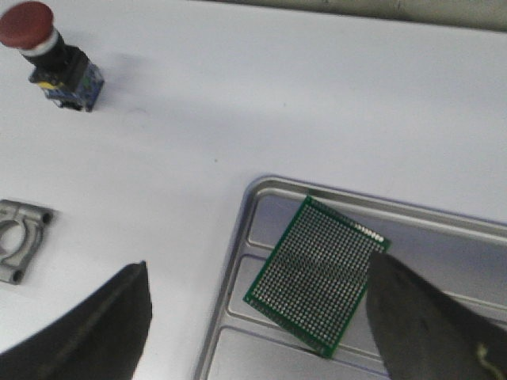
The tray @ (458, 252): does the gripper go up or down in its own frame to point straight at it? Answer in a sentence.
In the gripper's own frame, the vertical direction toward the tray @ (458, 252) is down.
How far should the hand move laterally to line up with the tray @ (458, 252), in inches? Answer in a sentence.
The lateral offset of the tray from the gripper fingertips is 4.8 inches to the right.
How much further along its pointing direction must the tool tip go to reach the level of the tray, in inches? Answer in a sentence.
Counting only the direction the gripper points, the tray is ahead of the jaw tips by 4.5 inches.
